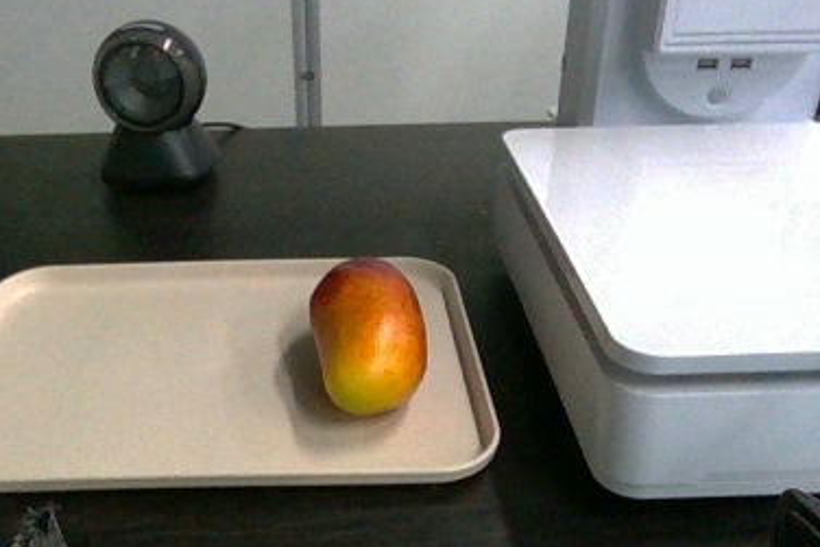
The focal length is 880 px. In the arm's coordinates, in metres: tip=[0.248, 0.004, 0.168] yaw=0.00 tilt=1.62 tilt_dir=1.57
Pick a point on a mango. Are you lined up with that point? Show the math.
Mango: pixel (369, 338)
Spot straight below the gripper: below the picture
Offset right in the picture: about 0.011 m
Offset up in the picture: about 0.305 m
Picture right, in the arm's axes = (cos(yaw), sin(yaw)) = (cos(0.00), sin(0.00)) = (1.000, 0.000)
Picture up, in the arm's axes = (-sin(yaw), cos(yaw)) = (0.000, 1.000)
Move = offset right * picture right + offset up * picture up = 0.011 * (1.000, 0.000) + 0.305 * (0.000, 1.000) = (0.011, 0.305) m
Goal = tip + move = (0.248, 0.004) + (0.011, 0.305) = (0.259, 0.309) m
Length of the move = sqrt(0.011^2 + 0.305^2) = 0.305 m
Lined up (within 0.02 m)? 0.305 >= 0.02, so no
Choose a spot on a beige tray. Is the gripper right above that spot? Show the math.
Beige tray: pixel (118, 391)
Spot straight below the gripper: below the picture
Offset right in the picture: about -0.126 m
Offset up in the picture: about 0.333 m
Picture right, in the arm's axes = (cos(yaw), sin(yaw)) = (cos(0.00), sin(0.00)) = (1.000, 0.000)
Picture up, in the arm's axes = (-sin(yaw), cos(yaw)) = (0.000, 1.000)
Move = offset right * picture right + offset up * picture up = -0.126 * (1.000, 0.000) + 0.333 * (0.000, 1.000) = (-0.126, 0.333) m
Goal = tip + move = (0.248, 0.004) + (-0.126, 0.333) = (0.122, 0.337) m
Length of the move = sqrt((-0.126)^2 + 0.333^2) = 0.356 m
Lined up (within 0.02 m)? 0.356 >= 0.02, so no
